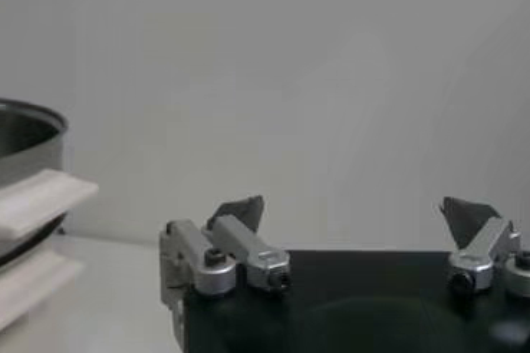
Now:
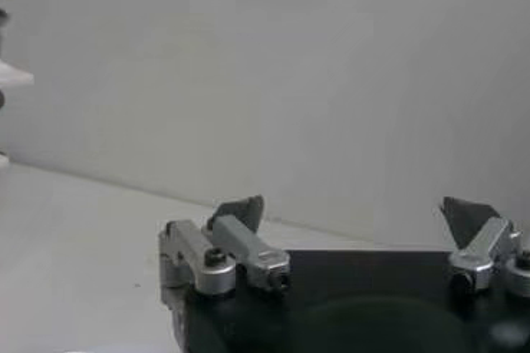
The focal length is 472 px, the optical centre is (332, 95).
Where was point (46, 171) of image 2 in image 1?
[102, 242]
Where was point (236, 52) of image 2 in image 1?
[271, 111]
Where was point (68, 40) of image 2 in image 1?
[110, 116]
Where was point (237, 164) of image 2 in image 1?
[283, 218]
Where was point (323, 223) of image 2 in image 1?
hidden
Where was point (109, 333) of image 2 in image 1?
out of view
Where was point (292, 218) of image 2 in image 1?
hidden
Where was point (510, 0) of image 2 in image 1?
out of view
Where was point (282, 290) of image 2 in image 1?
on the gripper
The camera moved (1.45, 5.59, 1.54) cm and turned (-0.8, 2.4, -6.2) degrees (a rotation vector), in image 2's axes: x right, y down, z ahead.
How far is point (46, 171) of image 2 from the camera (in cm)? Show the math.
In image 1: (102, 242)
Lens distortion: small
Corrected for the turn = (102, 242) rotated by (0.8, -2.4, 6.2) degrees = (63, 211)
Parallax in y = 211 - 171 = 40 px
Pixels from centre = 211 - 95 = 116 px
Depth = (focal length * move down - pixels from centre * move ahead) / parallax = (472 * 5.59 - 116 * 1.54) / 40 = (2638.48 - 178.64) / 40 = 2459.84 / 40 = 61.5 cm
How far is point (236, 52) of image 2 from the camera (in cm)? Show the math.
In image 1: (271, 111)
Lens distortion: small
Corrected for the turn = (271, 111) rotated by (0.8, -2.4, 6.2) degrees = (250, 97)
Parallax in y = 97 - 52 = 45 px
Pixels from centre = 97 - 95 = 2 px
Depth = (focal length * move down - pixels from centre * move ahead) / parallax = (472 * 5.59 - 2 * 1.54) / 45 = (2638.48 - 3.08) / 45 = 2635.4 / 45 = 58.6 cm
